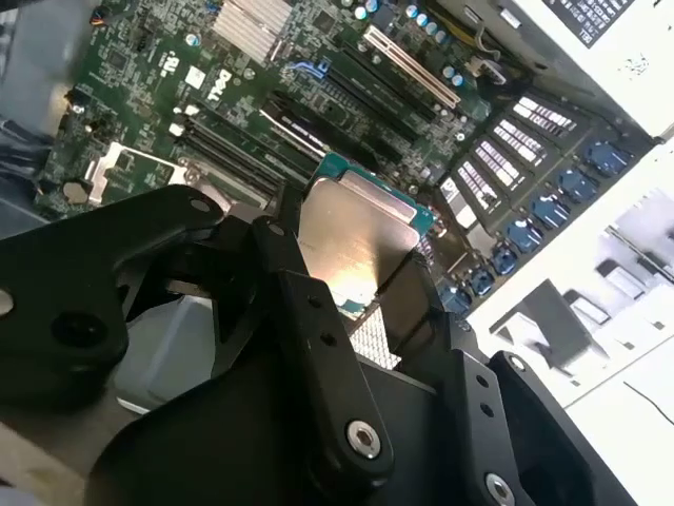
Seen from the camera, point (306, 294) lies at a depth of 0.09 m.
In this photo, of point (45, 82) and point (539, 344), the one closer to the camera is point (45, 82).
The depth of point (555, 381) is 0.53 m.
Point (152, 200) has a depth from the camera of 0.10 m.
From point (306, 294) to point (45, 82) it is 0.37 m.
